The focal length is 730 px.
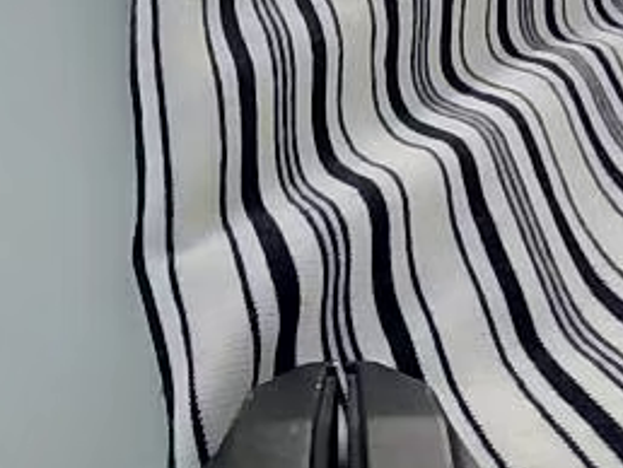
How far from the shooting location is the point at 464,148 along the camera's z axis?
13.7 cm

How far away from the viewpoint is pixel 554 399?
105 millimetres

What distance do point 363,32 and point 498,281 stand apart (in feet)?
0.190

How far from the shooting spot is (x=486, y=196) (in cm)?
13.0

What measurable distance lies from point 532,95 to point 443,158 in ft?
0.108

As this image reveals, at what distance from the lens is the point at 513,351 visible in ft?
0.363

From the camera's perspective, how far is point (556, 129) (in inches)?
5.75

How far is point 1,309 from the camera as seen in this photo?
0.356 ft

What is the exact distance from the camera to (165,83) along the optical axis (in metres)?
0.134

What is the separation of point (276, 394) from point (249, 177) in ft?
0.161

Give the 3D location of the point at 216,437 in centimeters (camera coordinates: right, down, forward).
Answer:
(-1.3, 2.9, 10.0)

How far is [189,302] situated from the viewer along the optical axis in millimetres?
109

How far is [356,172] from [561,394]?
5.1cm

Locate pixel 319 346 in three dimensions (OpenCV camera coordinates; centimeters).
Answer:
(0.1, 1.7, 10.6)

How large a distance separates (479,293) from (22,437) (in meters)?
0.071

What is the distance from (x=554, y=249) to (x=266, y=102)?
0.056m

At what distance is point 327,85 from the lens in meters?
0.139

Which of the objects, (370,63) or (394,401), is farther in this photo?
(370,63)

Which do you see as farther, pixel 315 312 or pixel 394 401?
pixel 315 312

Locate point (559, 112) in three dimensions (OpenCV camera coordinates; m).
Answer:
(0.050, -0.024, 0.151)
